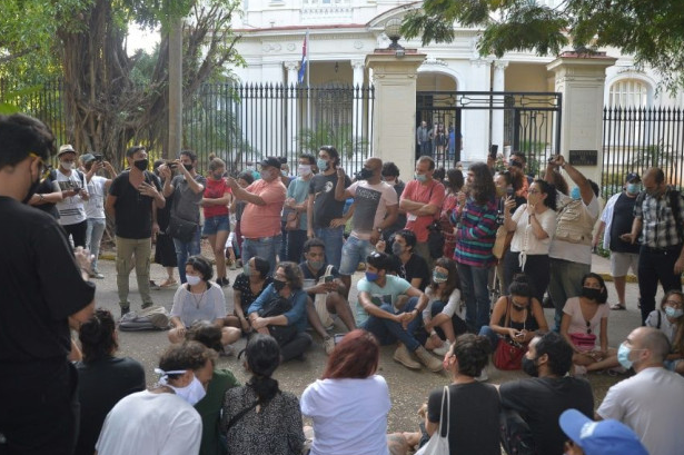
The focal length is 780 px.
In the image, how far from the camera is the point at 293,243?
1010cm

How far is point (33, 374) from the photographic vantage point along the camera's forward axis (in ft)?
10.0

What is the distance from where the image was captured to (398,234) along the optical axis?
830 cm

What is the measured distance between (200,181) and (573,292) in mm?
5323

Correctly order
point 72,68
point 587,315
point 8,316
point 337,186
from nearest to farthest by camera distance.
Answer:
point 8,316 < point 587,315 < point 337,186 < point 72,68

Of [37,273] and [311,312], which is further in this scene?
[311,312]

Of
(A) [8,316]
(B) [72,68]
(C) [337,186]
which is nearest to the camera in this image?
(A) [8,316]

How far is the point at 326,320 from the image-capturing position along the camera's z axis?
8245mm

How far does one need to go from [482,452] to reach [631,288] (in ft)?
24.5

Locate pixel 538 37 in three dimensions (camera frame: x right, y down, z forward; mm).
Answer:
(2556, -2470, 10174)

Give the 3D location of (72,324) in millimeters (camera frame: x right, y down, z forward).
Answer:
(-1129, 406, 3269)

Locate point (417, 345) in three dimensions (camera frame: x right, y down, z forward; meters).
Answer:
(0.72, 1.12, 7.44)

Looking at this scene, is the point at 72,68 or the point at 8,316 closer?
the point at 8,316

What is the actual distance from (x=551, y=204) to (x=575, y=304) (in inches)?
44.9

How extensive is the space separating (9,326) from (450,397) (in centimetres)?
250

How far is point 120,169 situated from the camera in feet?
46.4

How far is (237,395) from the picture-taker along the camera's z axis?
4764 mm

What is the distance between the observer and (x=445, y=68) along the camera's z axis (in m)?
28.7

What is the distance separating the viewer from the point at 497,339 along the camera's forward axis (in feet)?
24.0

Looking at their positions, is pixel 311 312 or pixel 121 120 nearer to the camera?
pixel 311 312

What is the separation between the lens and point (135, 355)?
7555 millimetres

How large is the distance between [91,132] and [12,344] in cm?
1169

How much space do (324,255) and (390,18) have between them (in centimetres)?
2058
